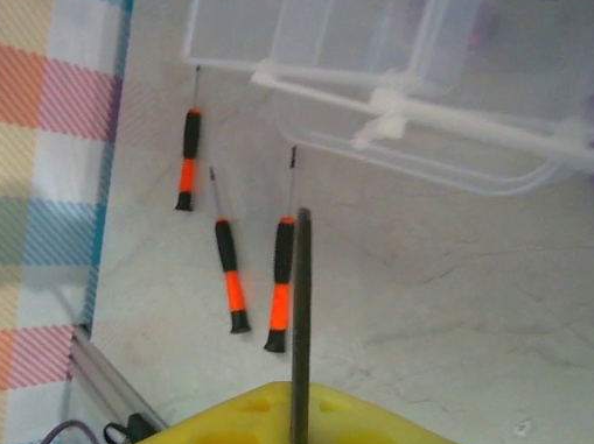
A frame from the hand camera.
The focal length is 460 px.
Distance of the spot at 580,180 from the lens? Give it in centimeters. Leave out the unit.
20.1
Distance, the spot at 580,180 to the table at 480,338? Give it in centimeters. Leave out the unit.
8.7
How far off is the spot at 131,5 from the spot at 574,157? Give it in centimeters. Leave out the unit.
63.0
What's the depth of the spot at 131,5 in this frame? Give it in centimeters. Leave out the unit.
60.8
